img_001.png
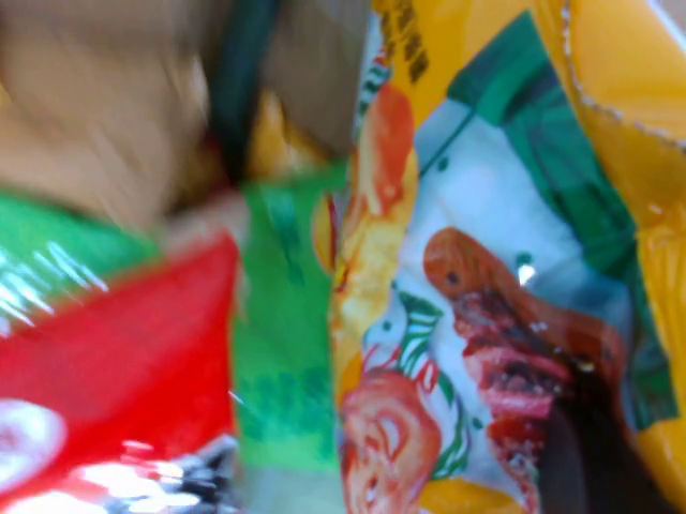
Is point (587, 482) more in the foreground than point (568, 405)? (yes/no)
Yes.
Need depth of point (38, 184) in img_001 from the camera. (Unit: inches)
Approximately 9.1 in.
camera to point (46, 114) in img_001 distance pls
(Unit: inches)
9.2 in.
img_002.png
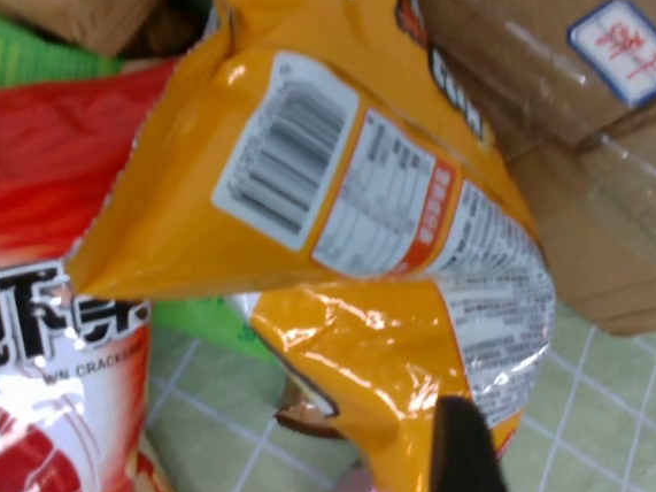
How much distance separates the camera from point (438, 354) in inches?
Maybe 9.6 in.
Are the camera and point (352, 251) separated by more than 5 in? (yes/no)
Yes.
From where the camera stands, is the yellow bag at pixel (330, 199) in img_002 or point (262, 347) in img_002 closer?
The yellow bag at pixel (330, 199) in img_002 is nearer the lens.
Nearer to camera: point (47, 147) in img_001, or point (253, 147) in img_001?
Point (47, 147) in img_001 is closer to the camera.
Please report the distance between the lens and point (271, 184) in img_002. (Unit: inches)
Roughly 6.6 in from the viewpoint.
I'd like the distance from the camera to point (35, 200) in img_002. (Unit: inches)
Approximately 7.4 in.
